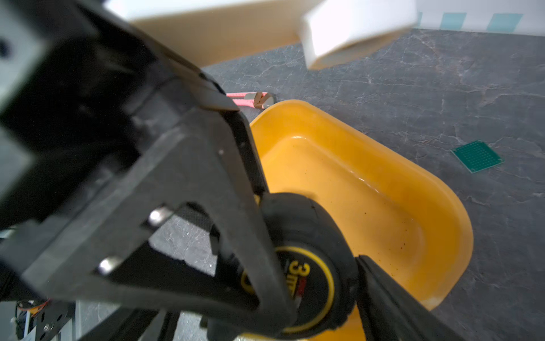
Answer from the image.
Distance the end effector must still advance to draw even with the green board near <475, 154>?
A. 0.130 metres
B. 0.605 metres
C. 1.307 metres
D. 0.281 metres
A
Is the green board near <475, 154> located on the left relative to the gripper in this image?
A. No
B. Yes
A
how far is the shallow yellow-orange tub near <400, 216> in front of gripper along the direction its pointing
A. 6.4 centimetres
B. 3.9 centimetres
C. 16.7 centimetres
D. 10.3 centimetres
D
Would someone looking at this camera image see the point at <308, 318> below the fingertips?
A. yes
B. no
A
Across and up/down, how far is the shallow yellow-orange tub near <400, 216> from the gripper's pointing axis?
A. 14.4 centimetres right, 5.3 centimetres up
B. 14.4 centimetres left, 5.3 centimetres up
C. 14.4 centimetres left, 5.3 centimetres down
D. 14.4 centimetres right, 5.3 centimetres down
D
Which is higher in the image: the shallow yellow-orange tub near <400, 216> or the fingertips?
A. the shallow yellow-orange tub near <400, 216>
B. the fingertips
A
